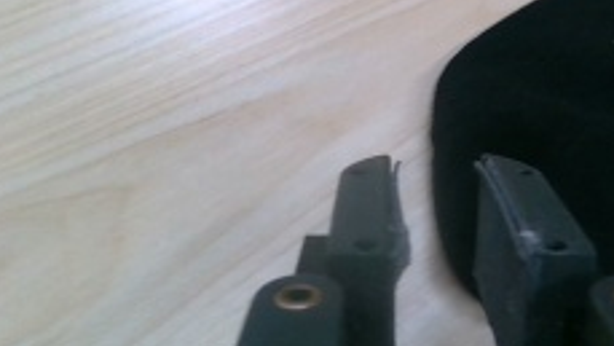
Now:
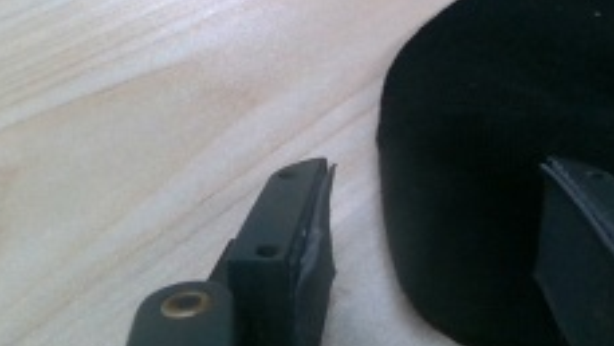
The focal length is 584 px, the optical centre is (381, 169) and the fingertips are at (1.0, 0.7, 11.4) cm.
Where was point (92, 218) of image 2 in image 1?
[201, 231]
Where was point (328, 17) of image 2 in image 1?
[398, 58]
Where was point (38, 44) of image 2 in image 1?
[145, 76]
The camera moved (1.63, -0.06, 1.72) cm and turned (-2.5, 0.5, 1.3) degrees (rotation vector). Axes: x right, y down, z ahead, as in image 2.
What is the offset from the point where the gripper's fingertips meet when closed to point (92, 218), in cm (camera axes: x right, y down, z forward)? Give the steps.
In image 1: (201, 231)
Lens distortion: small
With the camera's turn undone = (201, 231) rotated by (2.5, -0.5, -1.3) degrees = (197, 210)
Parallax in x = 197 − 92 = 105 px
Pixels from centre = 197 − 381 = -184 px
Depth = (focal length × move right − pixels from centre × move ahead) / parallax = (584 × 1.63 − (-184) × 1.72) / 105 = (951.92 − (-316.48)) / 105 = 1268.4 / 105 = 12.1 cm
Right of the camera = (x − centre x) × depth / focal length = (92 − 381) × 12.1 / 584 = -6.0 cm
Down from the camera = (y − centre y) × depth / focal length = (218 − 169) × 12.1 / 584 = 1.0 cm
From the fingertips = (right, down, depth) − fingertips = (-6.0, 1.0, 12.1) − (1.0, 0.7, 11.4) = (-7.0, 0.3, 0.7) cm
Between the fingers? no
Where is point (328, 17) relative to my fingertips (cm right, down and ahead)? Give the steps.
In image 1: (398, 58)
Lens distortion: small
With the camera's turn undone = (398, 58) rotated by (2.5, -0.5, -1.3) degrees = (390, 31)
Parallax in x = 390 − 328 = 62 px
Pixels from centre = 390 − 381 = 9 px
Depth = (focal length × move right − pixels from centre × move ahead) / parallax = (584 × 1.63 − 9 × 1.72) / 62 = (951.92 − 15.48) / 62 = 936.44 / 62 = 15.1 cm
Right of the camera = (x − centre x) × depth / focal length = (328 − 381) × 15.1 / 584 = -1.4 cm
Down from the camera = (y − centre y) × depth / focal length = (17 − 169) × 15.1 / 584 = -3.9 cm
From the fingertips = (right, down, depth) − fingertips = (-1.4, -3.9, 15.1) − (1.0, 0.7, 11.4) = (-2.4, -4.6, 3.7) cm
Between the fingers? no
